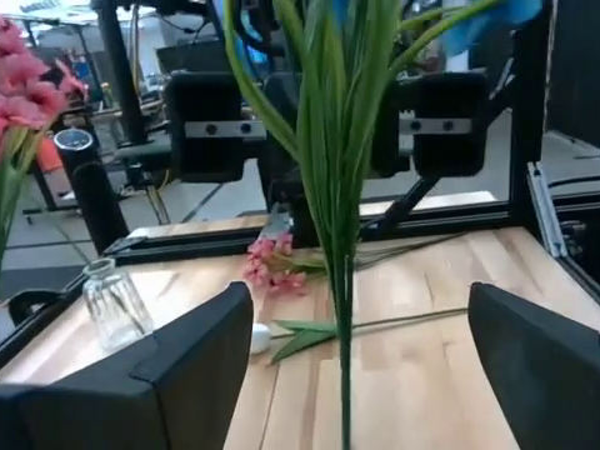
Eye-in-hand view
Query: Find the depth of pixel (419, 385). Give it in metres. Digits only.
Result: 0.380
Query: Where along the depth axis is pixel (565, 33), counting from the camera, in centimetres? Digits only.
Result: 370.2
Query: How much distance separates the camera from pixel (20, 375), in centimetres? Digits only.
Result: 50.3
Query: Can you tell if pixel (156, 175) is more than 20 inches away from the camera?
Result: Yep.
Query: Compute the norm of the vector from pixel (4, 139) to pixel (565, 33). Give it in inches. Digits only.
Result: 186.5
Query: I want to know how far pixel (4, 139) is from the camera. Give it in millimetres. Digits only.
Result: 273
